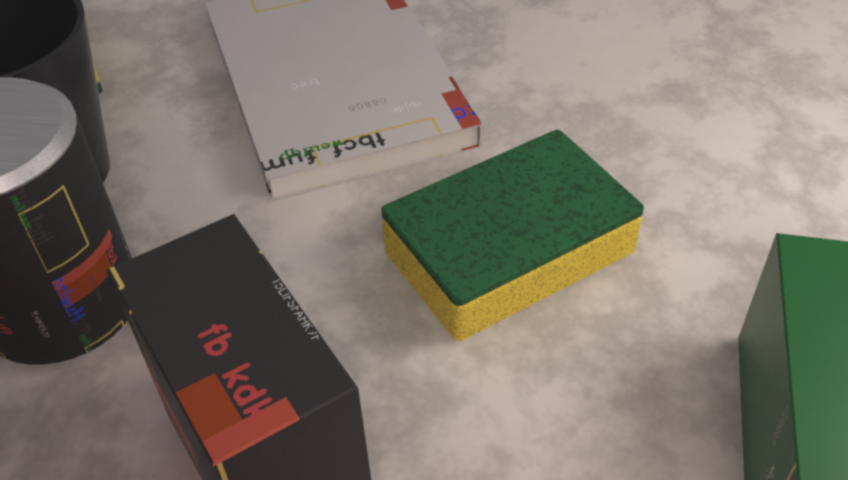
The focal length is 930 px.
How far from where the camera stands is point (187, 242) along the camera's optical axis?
333 mm

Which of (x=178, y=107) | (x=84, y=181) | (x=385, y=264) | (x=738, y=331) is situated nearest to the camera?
(x=84, y=181)

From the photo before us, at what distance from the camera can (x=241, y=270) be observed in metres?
0.323

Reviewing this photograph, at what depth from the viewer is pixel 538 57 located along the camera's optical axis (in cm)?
56.4

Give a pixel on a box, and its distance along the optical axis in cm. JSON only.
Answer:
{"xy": [240, 362], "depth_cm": 29.7}

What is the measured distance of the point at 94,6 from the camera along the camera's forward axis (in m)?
0.617

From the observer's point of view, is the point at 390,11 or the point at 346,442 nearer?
the point at 346,442

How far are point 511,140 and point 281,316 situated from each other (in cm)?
23.9

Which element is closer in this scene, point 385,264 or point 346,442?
point 346,442

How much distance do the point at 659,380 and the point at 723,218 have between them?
0.356ft

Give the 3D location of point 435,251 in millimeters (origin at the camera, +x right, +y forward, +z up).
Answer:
(5, 415, -5)

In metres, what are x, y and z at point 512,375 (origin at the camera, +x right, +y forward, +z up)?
(0.039, 0.407, -0.060)

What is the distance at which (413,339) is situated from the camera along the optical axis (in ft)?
1.383

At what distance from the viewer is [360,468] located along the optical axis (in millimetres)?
323

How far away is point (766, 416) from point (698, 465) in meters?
0.043

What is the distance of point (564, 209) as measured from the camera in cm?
43.0

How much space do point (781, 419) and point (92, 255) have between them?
278mm

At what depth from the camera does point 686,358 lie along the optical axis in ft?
1.345
